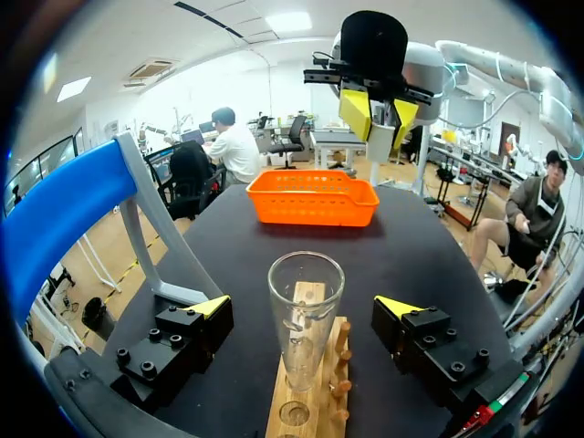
What's the camera's distance to the spot at pixel (399, 320)? Answer: 7.1 cm.
Measure the spot at pixel (466, 251) to the spot at pixel (349, 171), straight line. Answer: 161.9 cm.
How far away from the viewer does the spot at pixel (412, 104) sit? Answer: 13.9 cm.
How much farther away does the spot at pixel (466, 251) sit than the spot at pixel (178, 301)? Answer: 110.8 cm.
